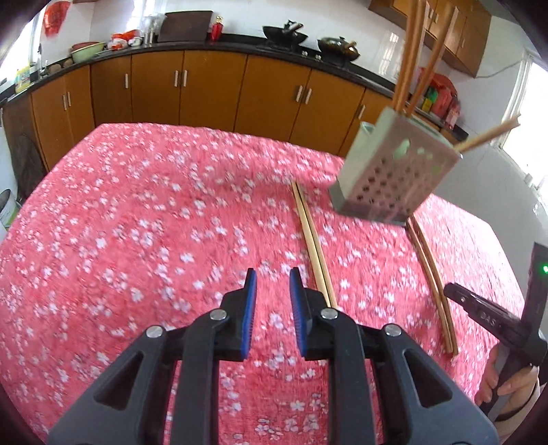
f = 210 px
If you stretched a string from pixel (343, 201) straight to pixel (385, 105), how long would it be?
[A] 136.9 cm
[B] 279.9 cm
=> A
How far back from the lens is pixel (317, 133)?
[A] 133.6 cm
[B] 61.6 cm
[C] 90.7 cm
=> A
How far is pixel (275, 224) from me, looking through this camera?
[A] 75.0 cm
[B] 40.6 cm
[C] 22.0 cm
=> C
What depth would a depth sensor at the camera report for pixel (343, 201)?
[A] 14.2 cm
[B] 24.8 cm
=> B
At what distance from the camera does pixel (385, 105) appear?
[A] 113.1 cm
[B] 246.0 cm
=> A
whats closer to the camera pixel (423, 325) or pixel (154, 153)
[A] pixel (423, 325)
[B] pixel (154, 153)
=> A
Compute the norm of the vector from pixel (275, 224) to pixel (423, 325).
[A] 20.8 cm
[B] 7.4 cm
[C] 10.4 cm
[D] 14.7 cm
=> A
